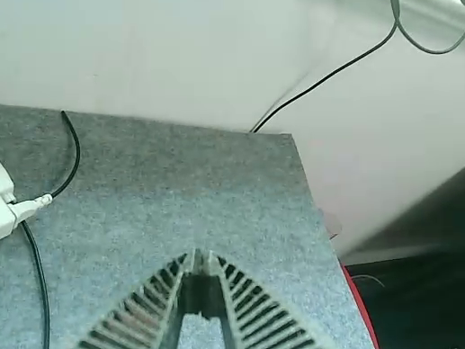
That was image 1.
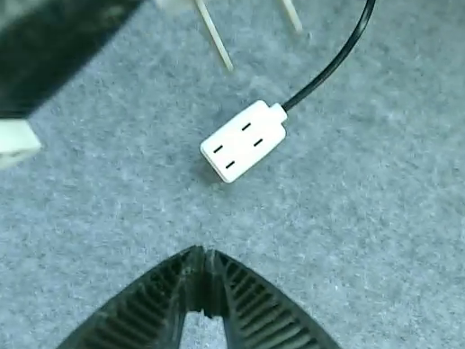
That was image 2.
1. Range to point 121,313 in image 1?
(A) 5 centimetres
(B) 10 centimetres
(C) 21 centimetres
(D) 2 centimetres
(B)
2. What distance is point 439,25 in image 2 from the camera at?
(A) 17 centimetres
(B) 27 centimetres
(B)
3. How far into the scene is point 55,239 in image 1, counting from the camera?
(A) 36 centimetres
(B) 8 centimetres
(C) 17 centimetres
(A)
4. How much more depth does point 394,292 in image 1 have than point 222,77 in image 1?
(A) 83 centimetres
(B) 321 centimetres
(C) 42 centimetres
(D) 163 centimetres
(A)
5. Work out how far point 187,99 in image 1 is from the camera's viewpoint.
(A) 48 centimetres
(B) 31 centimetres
(A)
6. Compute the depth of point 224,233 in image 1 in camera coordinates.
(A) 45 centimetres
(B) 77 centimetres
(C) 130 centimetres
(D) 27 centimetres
(A)
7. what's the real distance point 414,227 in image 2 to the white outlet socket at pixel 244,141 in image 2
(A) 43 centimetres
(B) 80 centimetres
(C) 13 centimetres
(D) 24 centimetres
(C)
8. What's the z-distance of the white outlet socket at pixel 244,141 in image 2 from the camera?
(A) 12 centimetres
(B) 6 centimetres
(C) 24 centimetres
(C)
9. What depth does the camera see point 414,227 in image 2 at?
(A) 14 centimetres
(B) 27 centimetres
(B)
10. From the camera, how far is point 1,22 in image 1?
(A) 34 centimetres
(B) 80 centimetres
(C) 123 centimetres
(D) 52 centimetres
(A)
